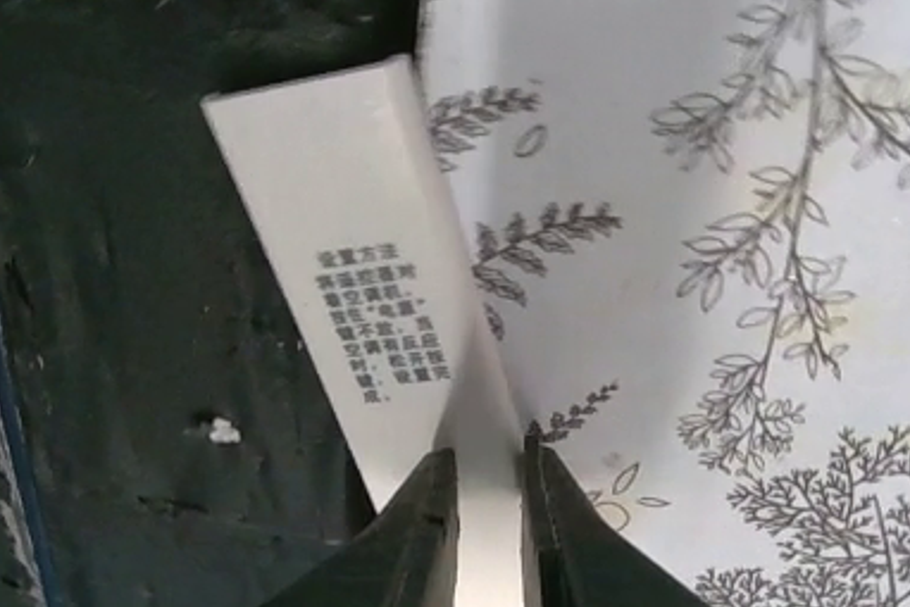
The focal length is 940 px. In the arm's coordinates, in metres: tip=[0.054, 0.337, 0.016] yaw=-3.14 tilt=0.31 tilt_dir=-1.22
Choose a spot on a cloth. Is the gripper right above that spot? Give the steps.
Cloth: at (844, 74)
Where the gripper would land: (490, 462)
Error right in the image ~ 0.043 m
Error up in the image ~ 0.064 m
Image right, in the arm's axes = (cos(yaw), sin(yaw)) = (cos(-3.14), sin(-3.14)) = (-1.000, -0.002)
Image up, in the arm's axes = (-sin(yaw), cos(yaw)) = (0.002, -1.000)
Move = error right * image right + error up * image up = 0.043 * (-1.000, -0.002) + 0.064 * (0.002, -1.000) = (-0.043, -0.064) m
New position = tip + move = (0.054, 0.337) + (-0.043, -0.064) = (0.011, 0.273) m
Distance to move = sqrt((-0.043)**2 + (-0.064)**2) = 0.077 m
Lined up (within 0.02 m)? 0.077 >= 0.02, so no
